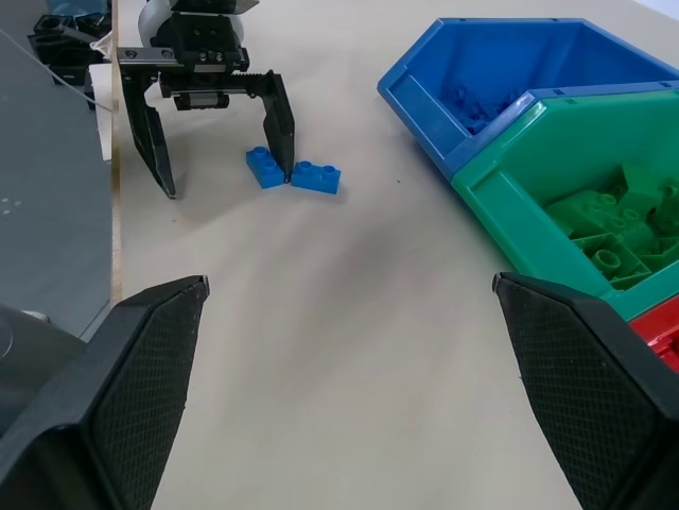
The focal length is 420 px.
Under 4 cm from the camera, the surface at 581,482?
No.
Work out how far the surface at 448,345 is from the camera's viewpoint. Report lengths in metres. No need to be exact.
0.21 m.
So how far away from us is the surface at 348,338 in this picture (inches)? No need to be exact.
8 in.
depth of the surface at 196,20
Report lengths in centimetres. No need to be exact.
26 cm.
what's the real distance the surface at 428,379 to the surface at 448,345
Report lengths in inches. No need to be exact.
1 in.
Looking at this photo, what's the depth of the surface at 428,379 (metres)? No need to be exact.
0.20 m.
